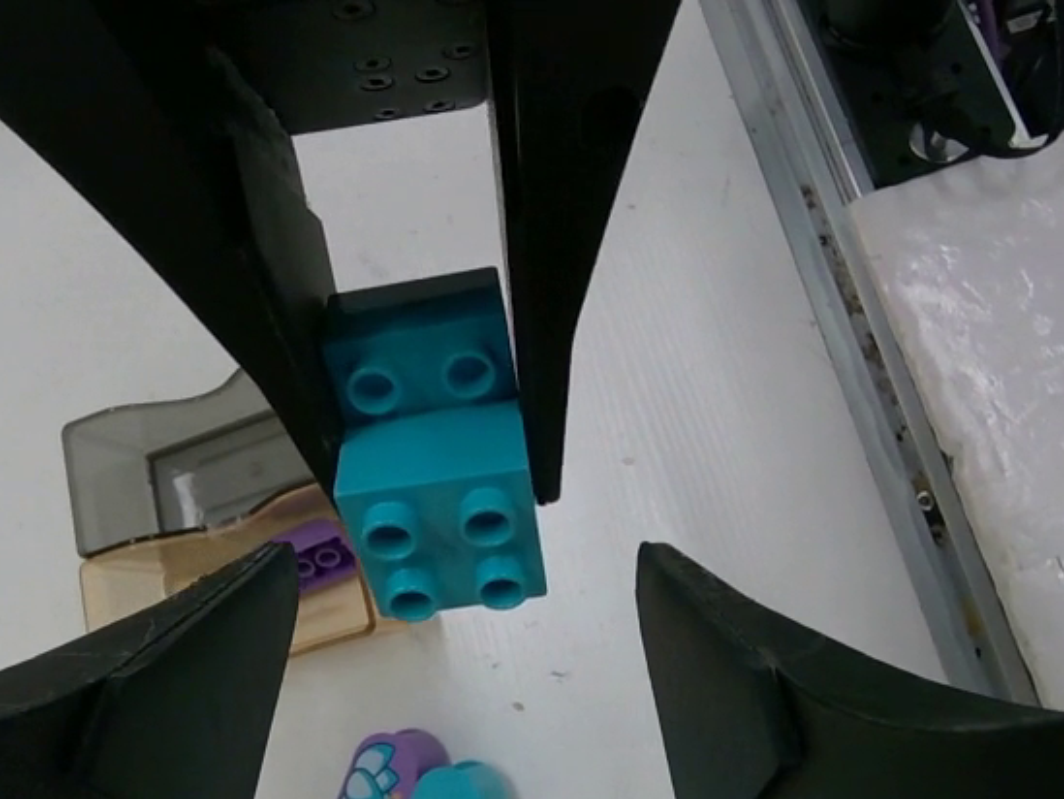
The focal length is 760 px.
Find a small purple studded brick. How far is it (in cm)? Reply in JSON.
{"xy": [326, 561], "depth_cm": 41.8}
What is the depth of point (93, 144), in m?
0.09
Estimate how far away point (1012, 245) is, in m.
0.38
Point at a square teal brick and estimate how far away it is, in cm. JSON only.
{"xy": [435, 499], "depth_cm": 12.4}
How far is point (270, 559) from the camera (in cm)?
13.9
